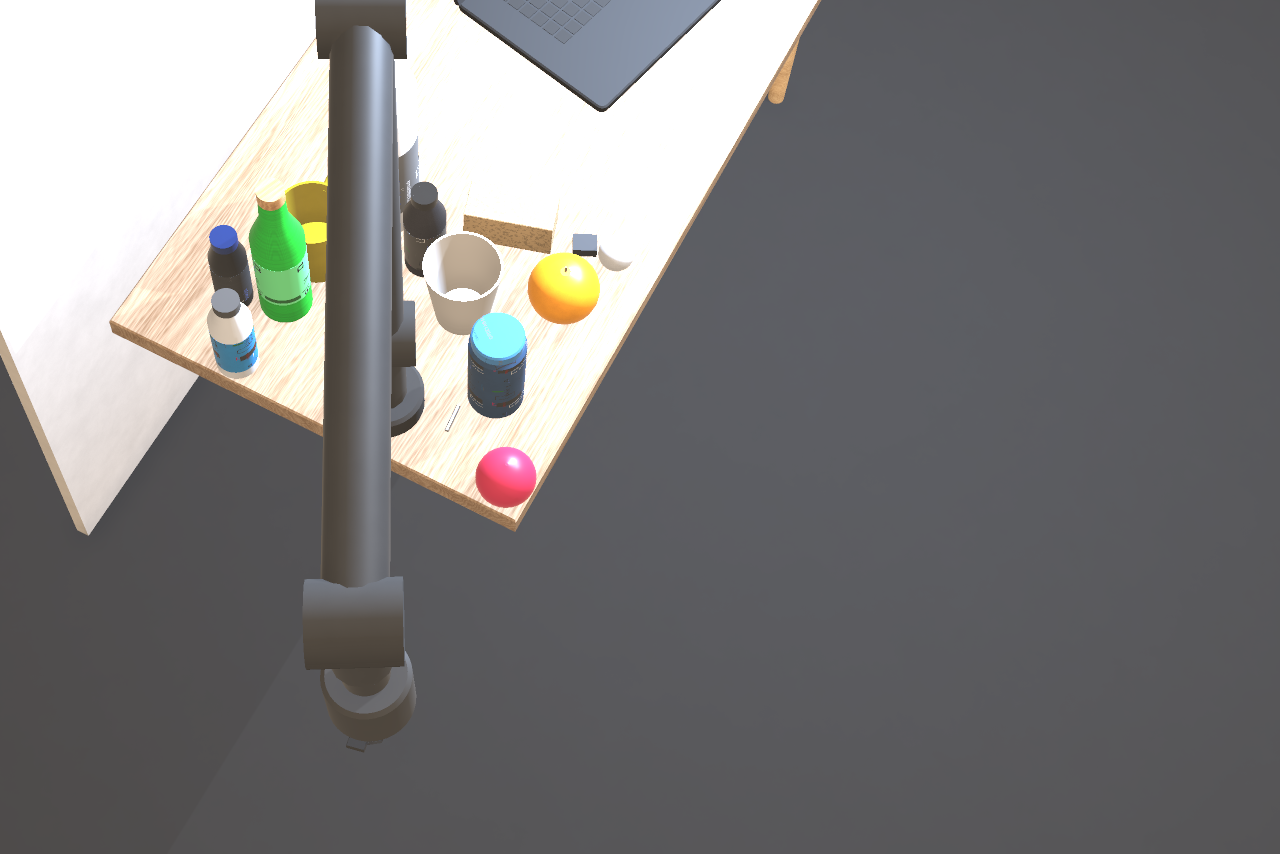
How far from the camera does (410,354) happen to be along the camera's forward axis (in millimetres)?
2022

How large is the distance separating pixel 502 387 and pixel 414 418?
0.114 meters

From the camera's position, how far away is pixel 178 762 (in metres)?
2.804

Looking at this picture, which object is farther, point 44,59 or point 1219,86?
point 1219,86

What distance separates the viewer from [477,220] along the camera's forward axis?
7.381 feet

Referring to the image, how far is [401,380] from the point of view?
6.912ft

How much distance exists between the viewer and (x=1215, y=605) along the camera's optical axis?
3.055 m

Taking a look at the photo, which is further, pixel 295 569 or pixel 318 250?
pixel 295 569

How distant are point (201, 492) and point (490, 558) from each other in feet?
1.490

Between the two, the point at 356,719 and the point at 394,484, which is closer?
the point at 356,719

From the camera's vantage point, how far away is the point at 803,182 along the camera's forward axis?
3.334 meters

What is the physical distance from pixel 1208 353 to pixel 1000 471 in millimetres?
438

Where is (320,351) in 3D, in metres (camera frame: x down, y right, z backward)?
(-0.085, -0.362, -2.210)

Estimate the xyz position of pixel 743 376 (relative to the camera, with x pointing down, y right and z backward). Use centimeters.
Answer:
(-8.2, 16.8, -315.9)

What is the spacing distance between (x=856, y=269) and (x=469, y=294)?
1162 millimetres

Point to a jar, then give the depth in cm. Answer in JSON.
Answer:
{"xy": [496, 365], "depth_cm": 208.0}

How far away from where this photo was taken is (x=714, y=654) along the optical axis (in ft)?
9.668

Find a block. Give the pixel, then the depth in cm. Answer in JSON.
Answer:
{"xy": [584, 245], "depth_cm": 228.5}

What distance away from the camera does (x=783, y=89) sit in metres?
3.366
